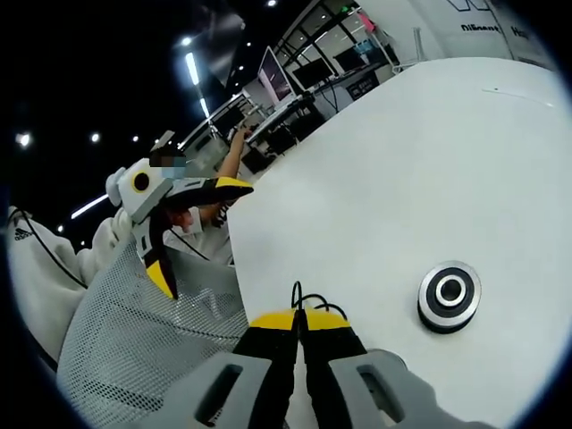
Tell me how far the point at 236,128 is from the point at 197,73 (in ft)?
4.553

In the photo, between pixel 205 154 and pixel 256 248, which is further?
pixel 205 154

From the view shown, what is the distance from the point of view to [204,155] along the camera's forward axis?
4563mm

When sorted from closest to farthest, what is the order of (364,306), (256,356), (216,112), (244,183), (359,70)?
(256,356) → (364,306) → (244,183) → (359,70) → (216,112)

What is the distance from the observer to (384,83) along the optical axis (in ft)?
1.792

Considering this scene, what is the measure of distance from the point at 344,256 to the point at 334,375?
5.11 inches

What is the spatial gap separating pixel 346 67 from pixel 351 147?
11.030 feet

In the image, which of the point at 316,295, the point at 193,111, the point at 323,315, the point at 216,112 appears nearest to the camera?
the point at 323,315

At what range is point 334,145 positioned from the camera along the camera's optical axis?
1.200 feet

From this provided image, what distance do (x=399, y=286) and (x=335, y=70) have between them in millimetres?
4428

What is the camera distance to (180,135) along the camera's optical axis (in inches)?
167.74

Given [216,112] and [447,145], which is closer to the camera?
[447,145]

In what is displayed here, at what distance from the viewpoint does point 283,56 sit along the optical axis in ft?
11.283

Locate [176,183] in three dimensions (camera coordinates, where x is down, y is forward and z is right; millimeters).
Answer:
(-52, 232, -171)

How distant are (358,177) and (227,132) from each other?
3673 millimetres

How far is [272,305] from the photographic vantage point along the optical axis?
0.591 feet

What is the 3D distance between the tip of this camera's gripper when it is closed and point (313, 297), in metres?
0.035

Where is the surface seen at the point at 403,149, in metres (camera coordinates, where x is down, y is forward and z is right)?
(-0.096, 0.215, 0.148)

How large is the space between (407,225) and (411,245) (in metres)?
0.021

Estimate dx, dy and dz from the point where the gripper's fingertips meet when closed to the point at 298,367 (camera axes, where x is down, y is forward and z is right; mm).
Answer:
(53, -12, -1)

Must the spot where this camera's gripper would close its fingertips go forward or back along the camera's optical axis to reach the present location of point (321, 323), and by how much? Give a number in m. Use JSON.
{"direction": "back", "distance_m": 0.041}

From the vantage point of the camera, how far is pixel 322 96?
1.810 meters

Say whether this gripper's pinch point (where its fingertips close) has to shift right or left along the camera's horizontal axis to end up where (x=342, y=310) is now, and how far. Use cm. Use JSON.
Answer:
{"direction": "right", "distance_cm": 3.3}

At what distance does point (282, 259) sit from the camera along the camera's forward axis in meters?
0.220

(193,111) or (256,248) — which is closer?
(256,248)

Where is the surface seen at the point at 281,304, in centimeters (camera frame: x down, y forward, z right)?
(8.3, 17.4, -1.3)

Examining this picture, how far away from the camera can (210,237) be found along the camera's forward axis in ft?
2.361
